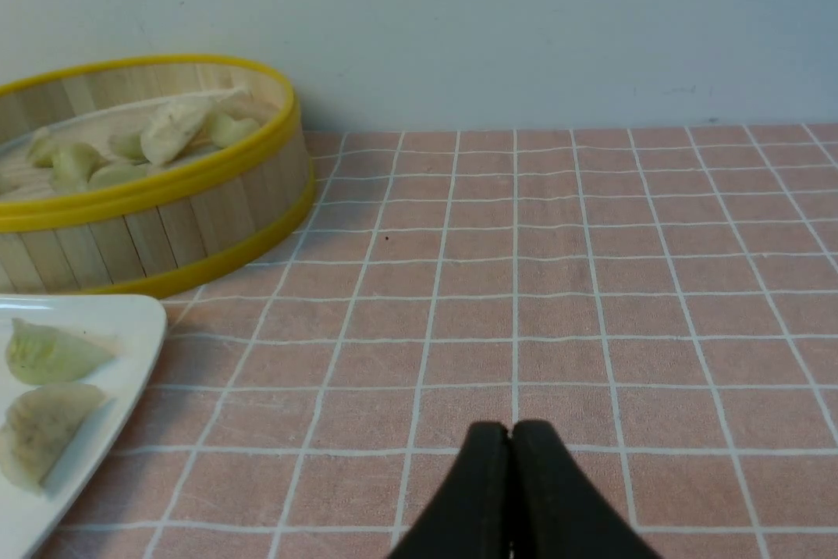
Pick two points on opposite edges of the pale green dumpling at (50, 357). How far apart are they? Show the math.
Physical size ≈ 4.5 cm
Edges: (7, 347), (95, 368)
Size in pixels = √((95 − 7)² + (368 − 347)²) = 90 px
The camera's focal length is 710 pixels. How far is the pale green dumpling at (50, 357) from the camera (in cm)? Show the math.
Depth = focal length × physical size ÷ size in pixels = 710 × 4.5 ÷ 90 = 35.5 cm
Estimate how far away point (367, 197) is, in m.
0.521
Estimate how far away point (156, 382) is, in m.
0.365
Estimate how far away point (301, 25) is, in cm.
56.7
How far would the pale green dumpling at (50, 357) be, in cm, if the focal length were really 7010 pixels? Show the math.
Depth = focal length × physical size ÷ size in pixels = 7010 × 4.5 ÷ 90 = 350.5 cm
